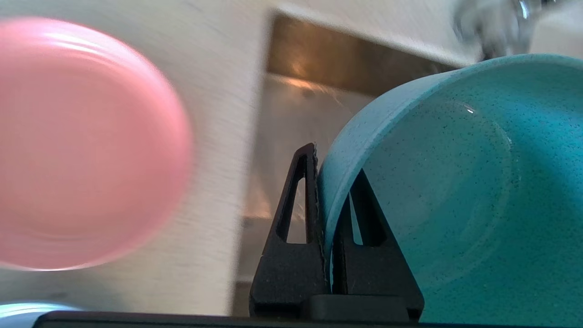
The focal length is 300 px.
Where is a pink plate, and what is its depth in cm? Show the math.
Pixel: (82, 145)
Opposite edges: (96, 31), (96, 265)
Size in the image = 265 − 31 = 234 px
True size ≈ 20.3 cm
Depth = focal length × true size / size in the image = 300 × 20.3 / 234 = 26.0 cm
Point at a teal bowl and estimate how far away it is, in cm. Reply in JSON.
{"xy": [455, 195], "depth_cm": 15.9}
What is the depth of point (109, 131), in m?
0.28
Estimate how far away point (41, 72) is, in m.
0.25
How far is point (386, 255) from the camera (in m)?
0.08
